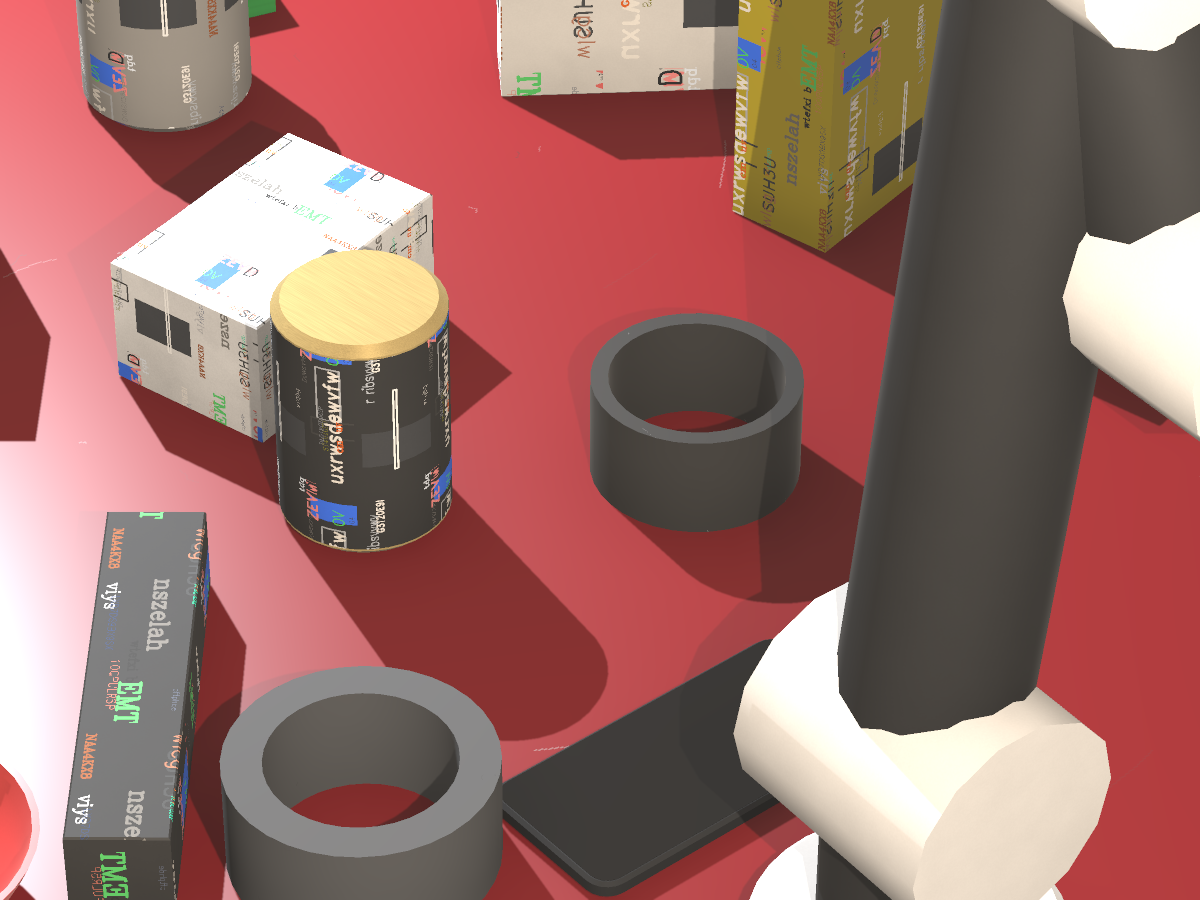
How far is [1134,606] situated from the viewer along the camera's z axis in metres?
1.84

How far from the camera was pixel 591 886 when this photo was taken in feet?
5.59

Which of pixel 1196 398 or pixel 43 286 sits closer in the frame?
pixel 1196 398

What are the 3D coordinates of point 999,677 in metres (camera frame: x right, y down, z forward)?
(0.139, 0.079, 1.537)

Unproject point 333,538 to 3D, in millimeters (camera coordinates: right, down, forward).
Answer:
(-112, 37, 1860)

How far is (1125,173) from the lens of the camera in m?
1.41

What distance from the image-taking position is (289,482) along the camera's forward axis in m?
1.86

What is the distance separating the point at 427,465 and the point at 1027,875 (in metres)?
0.38

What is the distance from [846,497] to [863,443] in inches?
1.51

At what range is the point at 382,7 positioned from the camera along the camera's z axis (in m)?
2.20

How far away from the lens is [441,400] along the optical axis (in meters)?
1.84

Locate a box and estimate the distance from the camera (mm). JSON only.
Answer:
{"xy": [138, 709], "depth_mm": 1730}

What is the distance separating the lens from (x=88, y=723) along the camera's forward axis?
67.86 inches

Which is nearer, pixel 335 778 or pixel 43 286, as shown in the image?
pixel 335 778

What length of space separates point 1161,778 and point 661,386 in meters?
0.30

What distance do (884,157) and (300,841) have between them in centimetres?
53.7

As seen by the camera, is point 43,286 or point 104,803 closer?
point 104,803

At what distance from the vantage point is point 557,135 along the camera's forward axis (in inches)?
83.09
